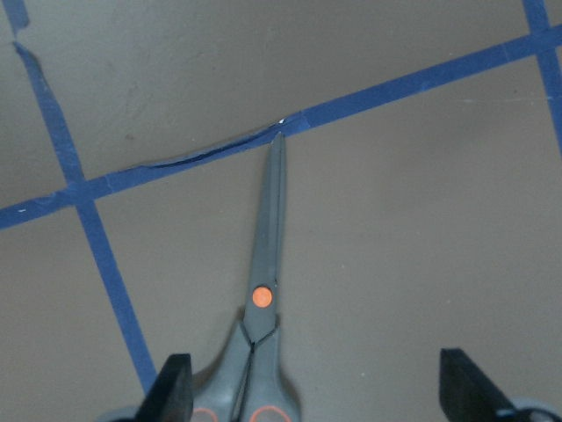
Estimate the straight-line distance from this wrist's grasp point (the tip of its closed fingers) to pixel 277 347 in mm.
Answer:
51

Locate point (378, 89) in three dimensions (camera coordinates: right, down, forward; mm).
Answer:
(47, -60, 199)

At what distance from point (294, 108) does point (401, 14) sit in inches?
2.68

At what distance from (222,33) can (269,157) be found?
0.208 ft

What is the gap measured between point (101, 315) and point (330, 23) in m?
0.187

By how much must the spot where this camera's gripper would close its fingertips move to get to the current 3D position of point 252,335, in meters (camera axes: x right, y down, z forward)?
(-0.027, 0.005, 0.048)

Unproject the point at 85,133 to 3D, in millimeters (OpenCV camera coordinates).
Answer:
(-97, -39, 202)

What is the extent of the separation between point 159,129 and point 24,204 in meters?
0.079

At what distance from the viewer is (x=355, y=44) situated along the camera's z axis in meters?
0.197

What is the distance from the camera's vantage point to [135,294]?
21.0cm

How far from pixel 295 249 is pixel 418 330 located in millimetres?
77

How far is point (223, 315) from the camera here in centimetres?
21.2

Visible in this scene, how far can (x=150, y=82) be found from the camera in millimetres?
199

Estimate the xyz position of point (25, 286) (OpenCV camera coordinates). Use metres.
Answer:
(-0.132, 0.038, 0.210)

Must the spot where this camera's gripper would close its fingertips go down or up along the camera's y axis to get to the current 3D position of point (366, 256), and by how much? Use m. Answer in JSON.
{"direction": "up", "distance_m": 0.036}

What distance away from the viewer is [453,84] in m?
0.199

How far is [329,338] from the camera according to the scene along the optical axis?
0.213m

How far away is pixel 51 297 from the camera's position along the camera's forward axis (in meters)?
0.211

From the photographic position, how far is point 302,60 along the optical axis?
19.8 cm

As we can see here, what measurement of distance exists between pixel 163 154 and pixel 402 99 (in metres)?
0.121

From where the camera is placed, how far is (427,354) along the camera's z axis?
8.40 inches

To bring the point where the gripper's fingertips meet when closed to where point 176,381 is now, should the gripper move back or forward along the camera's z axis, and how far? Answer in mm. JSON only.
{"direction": "back", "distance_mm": 35}
